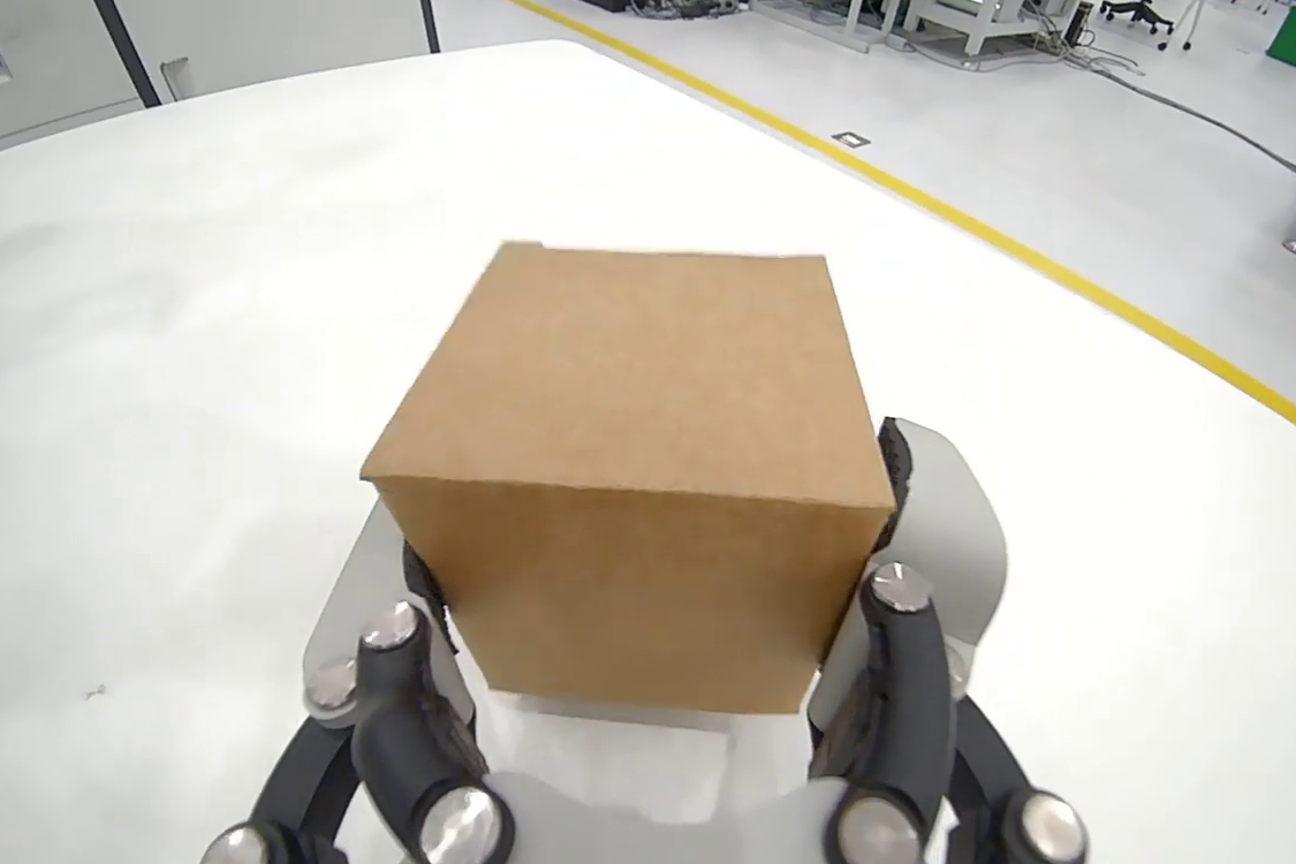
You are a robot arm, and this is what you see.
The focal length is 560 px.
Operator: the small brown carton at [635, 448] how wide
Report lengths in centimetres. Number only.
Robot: 7.8
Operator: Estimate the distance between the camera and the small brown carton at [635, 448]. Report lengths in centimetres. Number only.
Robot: 8.5
